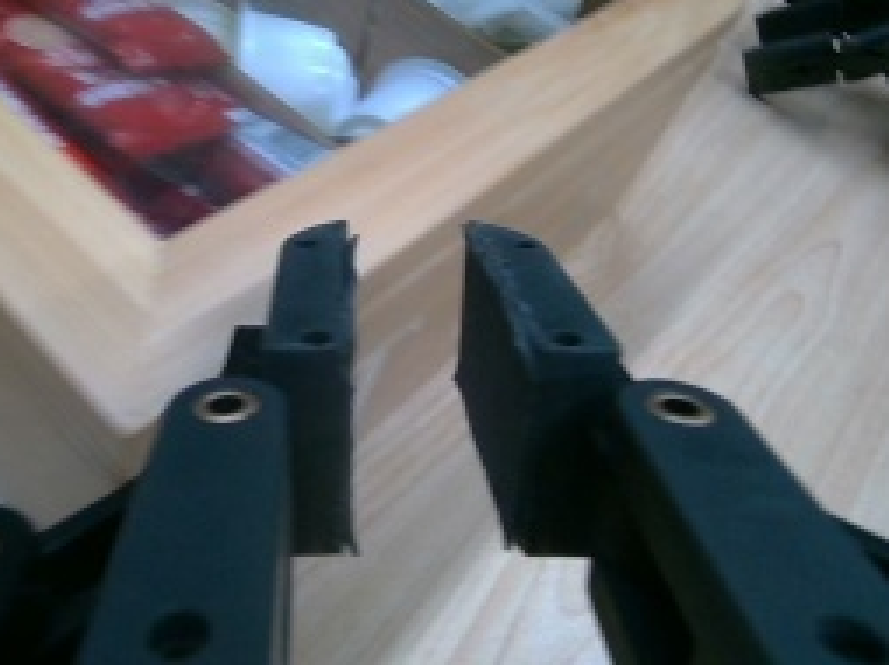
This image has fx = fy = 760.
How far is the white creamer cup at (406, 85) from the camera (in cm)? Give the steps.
Physical span ≈ 3.3 cm
Endpoints: (344, 117), (447, 65)
Apparent span = √((447 − 344)² + (117 − 65)²) = 115 px
Depth = focal length × physical span / apparent span = 760 × 3.3 / 115 = 21.8 cm
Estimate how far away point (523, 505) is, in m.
0.08
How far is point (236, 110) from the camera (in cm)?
16.4
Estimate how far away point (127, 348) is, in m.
0.10
